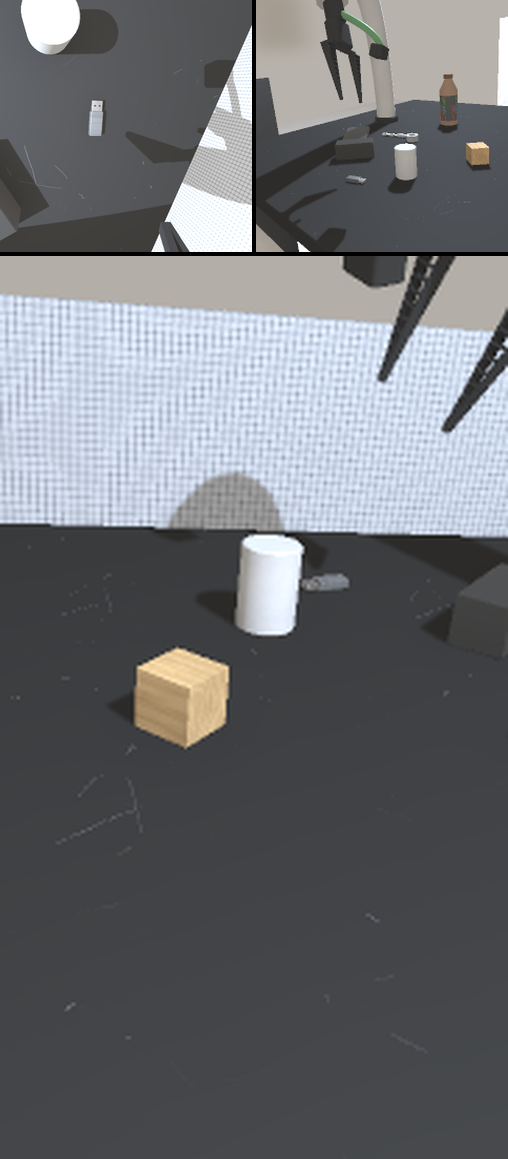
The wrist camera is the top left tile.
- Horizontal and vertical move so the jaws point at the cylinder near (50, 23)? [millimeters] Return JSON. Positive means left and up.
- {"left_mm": 25, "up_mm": 78}
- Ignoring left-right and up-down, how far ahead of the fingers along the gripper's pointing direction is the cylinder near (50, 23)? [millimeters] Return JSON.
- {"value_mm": 111}
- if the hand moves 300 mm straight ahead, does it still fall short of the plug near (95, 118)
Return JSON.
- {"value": false}
